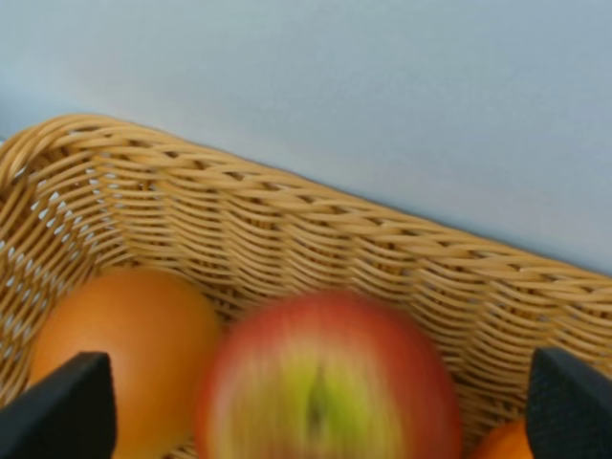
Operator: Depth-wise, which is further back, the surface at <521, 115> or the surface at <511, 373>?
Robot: the surface at <511, 373>
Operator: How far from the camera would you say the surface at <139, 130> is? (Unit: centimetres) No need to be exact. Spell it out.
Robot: twenty-one centimetres
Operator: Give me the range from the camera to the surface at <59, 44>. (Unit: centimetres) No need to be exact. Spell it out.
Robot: twenty-one centimetres
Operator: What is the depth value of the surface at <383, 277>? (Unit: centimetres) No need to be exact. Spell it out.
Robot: twenty-one centimetres
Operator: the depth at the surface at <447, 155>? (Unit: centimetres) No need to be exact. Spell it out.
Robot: nineteen centimetres
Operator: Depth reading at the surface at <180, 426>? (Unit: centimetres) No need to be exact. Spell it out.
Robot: twenty centimetres
